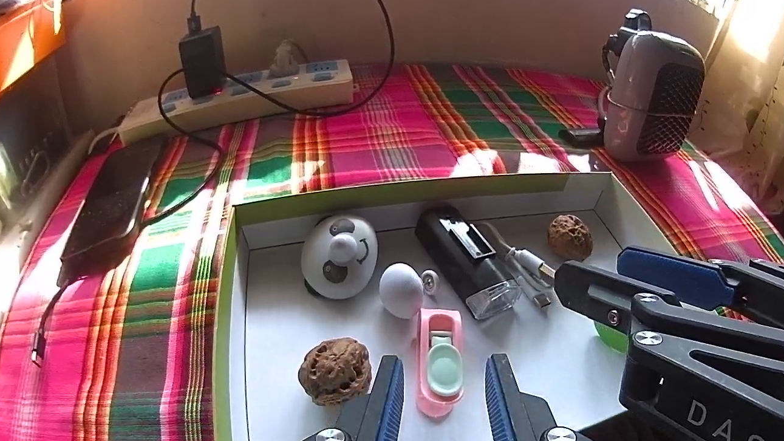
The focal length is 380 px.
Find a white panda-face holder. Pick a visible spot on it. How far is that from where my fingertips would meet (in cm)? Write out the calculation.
Where the fingertips would meet: pixel (442, 368), depth ≈ 13.1 cm
White panda-face holder: pixel (339, 251), depth ≈ 17.4 cm
Forward = object depth − fingertip depth = 17.4 − 13.1 = 4.3 cm
Right of the fingertips ≈ -4.9 cm
Down from the fingertips ≈ -4.4 cm
Straight-line distance = √(forward² + right² + down²) = √(4.3² + (-4.9)² + (-4.4)²) = 7.9 cm
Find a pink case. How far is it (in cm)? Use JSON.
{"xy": [434, 319], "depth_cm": 16.4}
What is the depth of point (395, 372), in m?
0.11
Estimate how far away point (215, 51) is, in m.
0.27
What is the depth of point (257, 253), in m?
0.20
